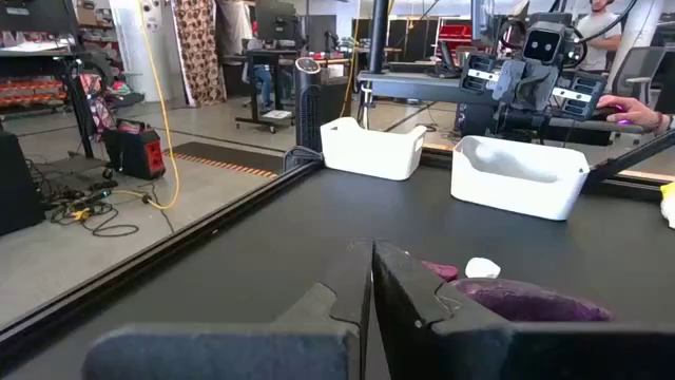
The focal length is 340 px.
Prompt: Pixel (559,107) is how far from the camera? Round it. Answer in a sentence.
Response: The z-distance from the camera to pixel (559,107) is 19 inches.

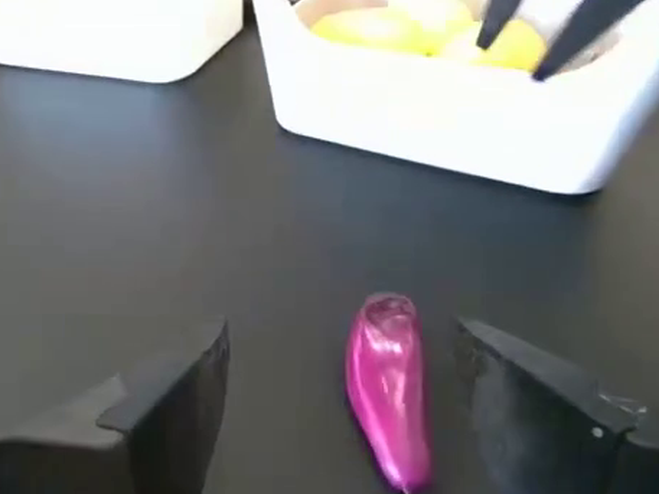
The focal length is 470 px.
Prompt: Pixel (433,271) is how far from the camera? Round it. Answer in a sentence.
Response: The z-distance from the camera to pixel (433,271) is 8 inches.

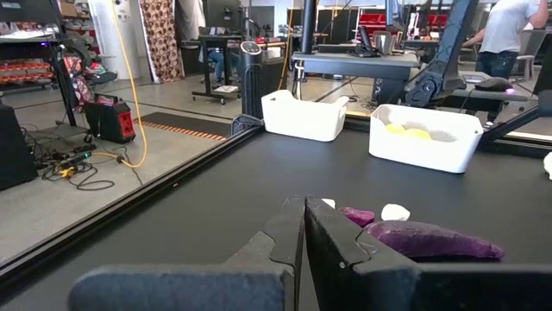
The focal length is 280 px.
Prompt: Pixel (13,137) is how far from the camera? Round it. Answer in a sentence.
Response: The z-distance from the camera to pixel (13,137) is 79 inches.

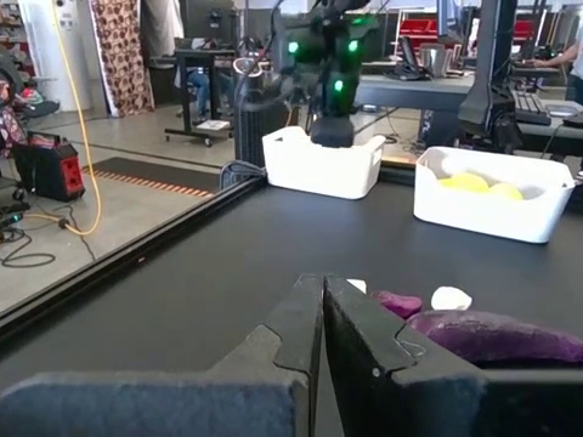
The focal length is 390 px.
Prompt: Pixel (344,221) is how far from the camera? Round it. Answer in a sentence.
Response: The z-distance from the camera to pixel (344,221) is 23 inches.

